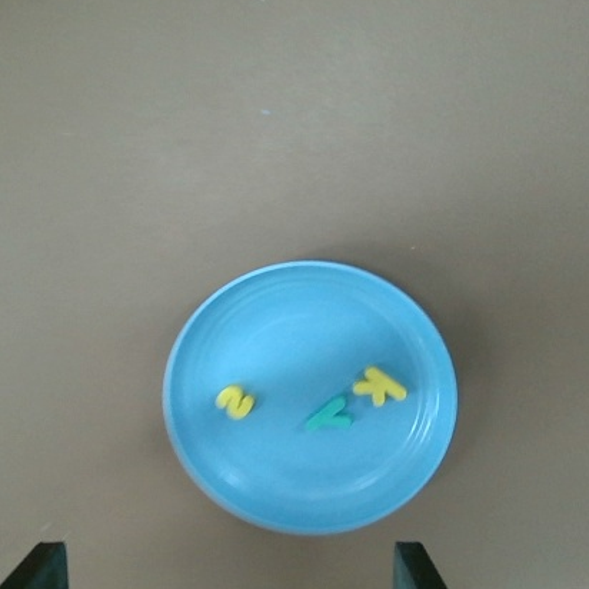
Q1. Determine how far the end effector tips are from the blue plate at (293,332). In centimeters, please.
A1. 23.0

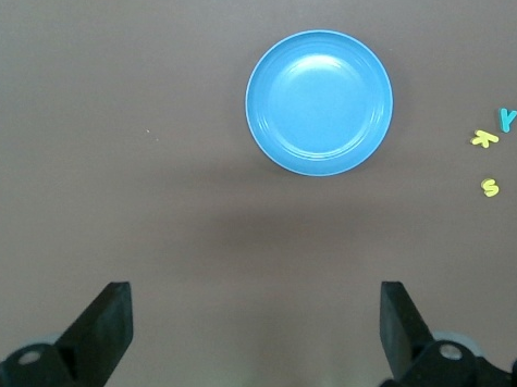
Q2. Determine how far the end effector tips are from the blue plate at (318,89). In centimeters, please.
A2. 43.9

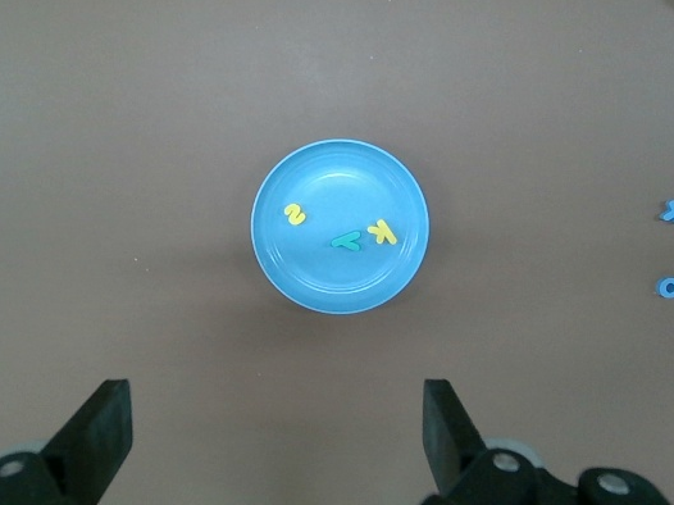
Q3. Determine how far the end effector tips are from the blue plate at (338,210). In centimeters, please.
A3. 41.0

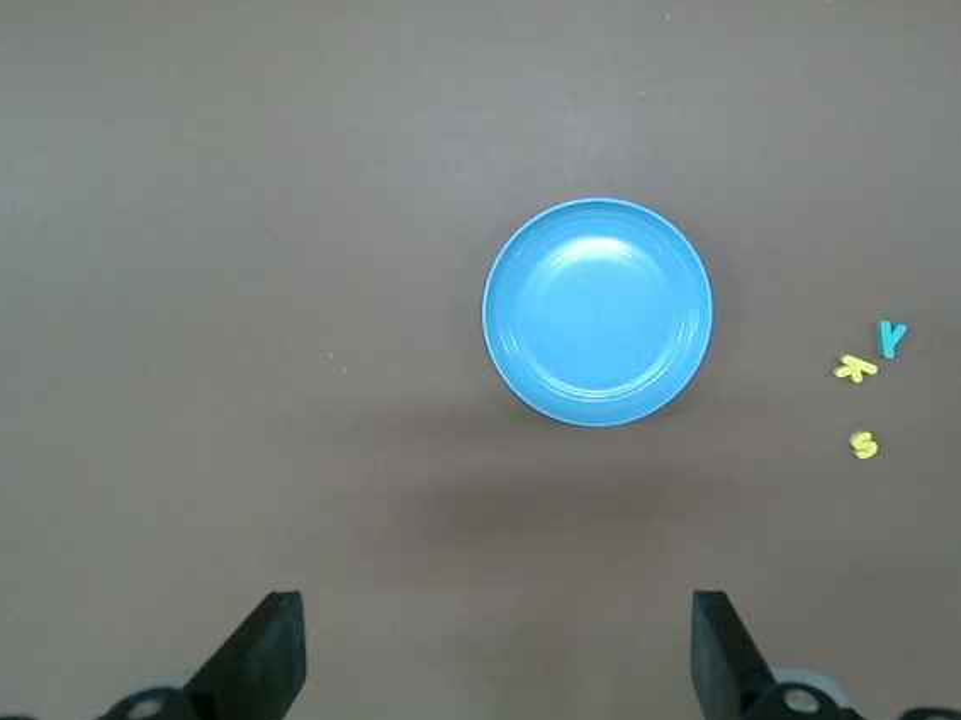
Q4. Determine how far the end effector tips are from the blue plate at (598,308). In centimeters, please.
A4. 43.7

